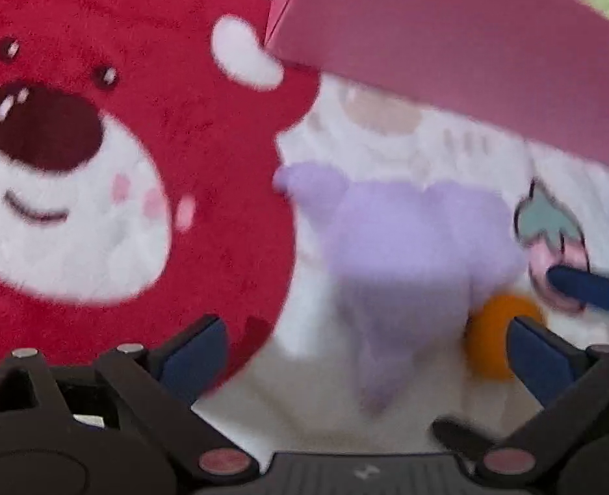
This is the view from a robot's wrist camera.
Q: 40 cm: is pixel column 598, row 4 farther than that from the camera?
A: No
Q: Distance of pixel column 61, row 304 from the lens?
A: 17 cm, roughly.
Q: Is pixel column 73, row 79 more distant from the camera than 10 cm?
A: Yes
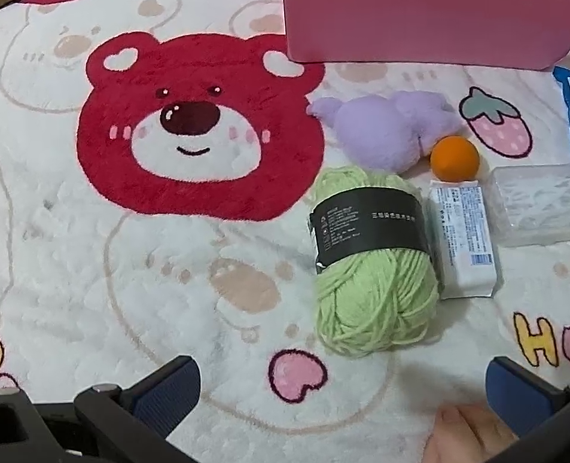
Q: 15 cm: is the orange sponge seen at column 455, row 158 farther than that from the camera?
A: Yes
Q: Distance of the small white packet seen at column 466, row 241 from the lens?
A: 31 cm, roughly.
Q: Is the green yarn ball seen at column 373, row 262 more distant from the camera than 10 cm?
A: Yes
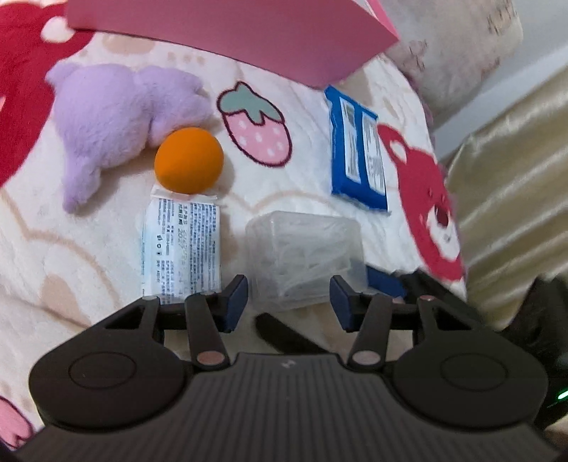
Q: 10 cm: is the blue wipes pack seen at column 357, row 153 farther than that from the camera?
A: Yes
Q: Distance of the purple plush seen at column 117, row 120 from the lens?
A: 11 cm, roughly.
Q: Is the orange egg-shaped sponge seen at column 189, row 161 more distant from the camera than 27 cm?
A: No
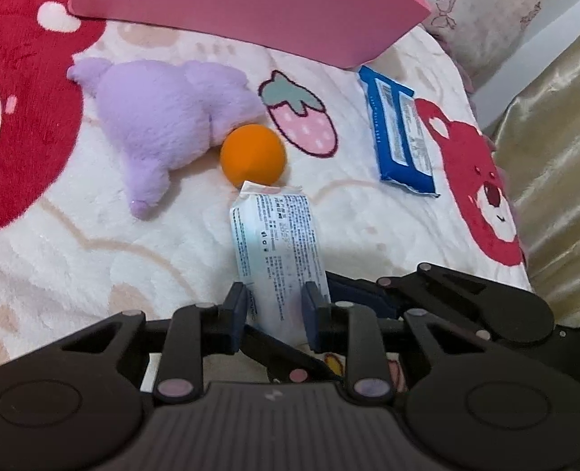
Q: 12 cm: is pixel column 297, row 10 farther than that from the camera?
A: Yes
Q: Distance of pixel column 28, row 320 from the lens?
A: 12 cm, roughly.
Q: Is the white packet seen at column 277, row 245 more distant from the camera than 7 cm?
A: Yes
